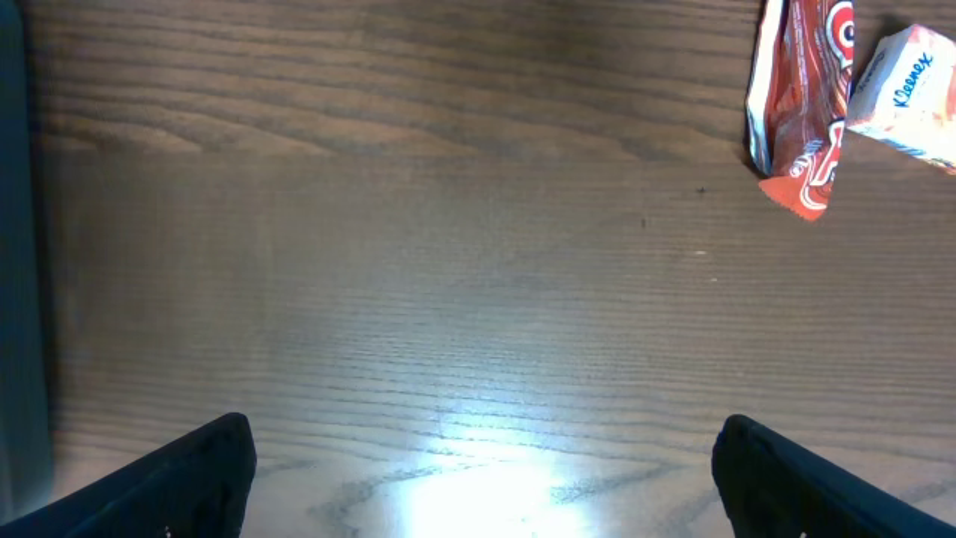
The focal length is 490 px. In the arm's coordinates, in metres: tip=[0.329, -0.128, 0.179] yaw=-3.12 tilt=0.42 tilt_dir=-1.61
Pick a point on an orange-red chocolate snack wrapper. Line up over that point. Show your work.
Orange-red chocolate snack wrapper: at (798, 91)
Going straight down, the gripper lands at: (470, 317)
Offset right in the image ≈ 0.182 m
Offset up in the image ≈ 0.130 m
Image right, in the arm's axes = (cos(yaw), sin(yaw)) = (cos(-3.12), sin(-3.12)) = (-1.000, -0.022)
Image up, in the arm's axes = (-sin(yaw), cos(yaw)) = (0.022, -1.000)
Move = offset right × image right + offset up × image up = 0.182 × (-1.000, -0.022) + 0.130 × (0.022, -1.000) = (-0.179, -0.134) m
Target = tip + move = (0.329, -0.128) + (-0.179, -0.134) = (0.150, -0.262) m
Length of the move = √((-0.179)² + (-0.134)²) = 0.224 m
Already lined up (within 0.02 m)? 0.224 ≥ 0.02, so no
